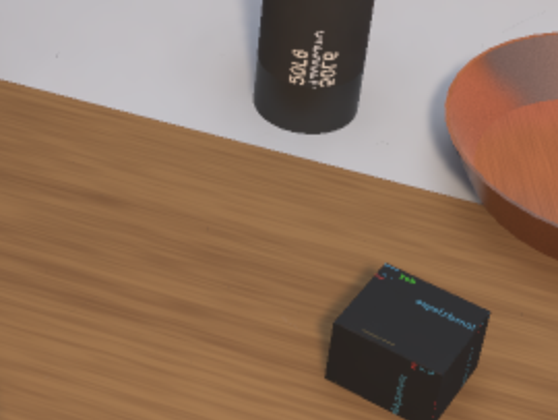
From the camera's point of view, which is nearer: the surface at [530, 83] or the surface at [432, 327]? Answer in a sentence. Of the surface at [530, 83] and the surface at [432, 327], the one in front from the camera's view is the surface at [432, 327].
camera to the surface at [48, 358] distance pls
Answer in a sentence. The camera sees the surface at [48, 358] at a depth of 0.855 m.
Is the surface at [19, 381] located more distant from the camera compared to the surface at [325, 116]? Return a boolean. false
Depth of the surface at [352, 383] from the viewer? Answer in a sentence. From the viewpoint of this photo, the surface at [352, 383] is 0.852 m away.
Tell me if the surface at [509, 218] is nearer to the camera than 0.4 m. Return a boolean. false
